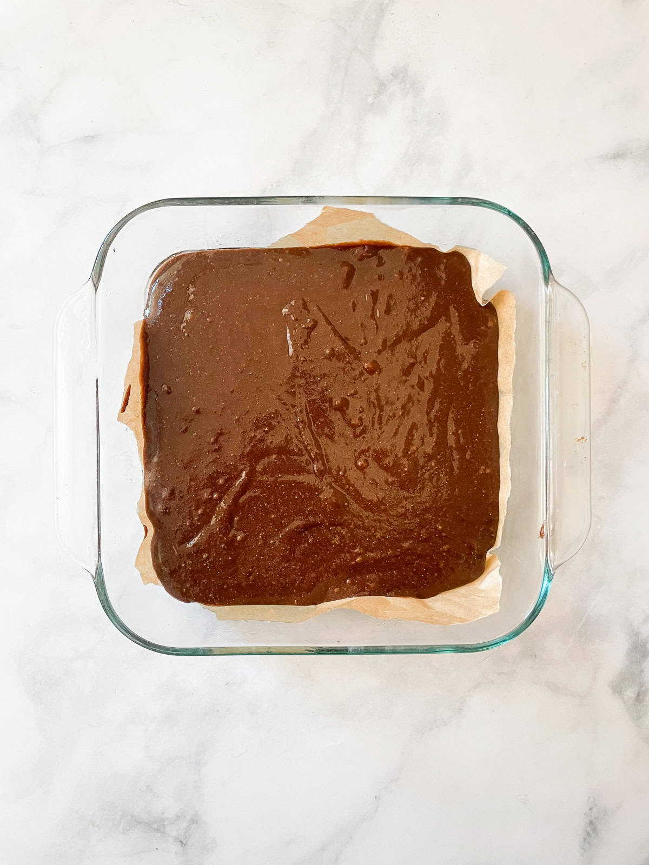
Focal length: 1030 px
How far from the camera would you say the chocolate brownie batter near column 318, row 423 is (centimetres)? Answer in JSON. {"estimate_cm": 51.9}
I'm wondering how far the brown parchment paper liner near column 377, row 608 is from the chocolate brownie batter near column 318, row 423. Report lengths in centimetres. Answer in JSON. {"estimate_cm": 10.0}
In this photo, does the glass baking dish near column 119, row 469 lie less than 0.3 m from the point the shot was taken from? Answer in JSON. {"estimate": false}
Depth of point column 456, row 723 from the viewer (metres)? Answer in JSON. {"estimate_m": 0.570}
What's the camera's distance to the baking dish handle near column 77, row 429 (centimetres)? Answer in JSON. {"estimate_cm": 54.4}
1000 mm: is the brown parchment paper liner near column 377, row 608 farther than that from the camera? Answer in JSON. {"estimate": false}
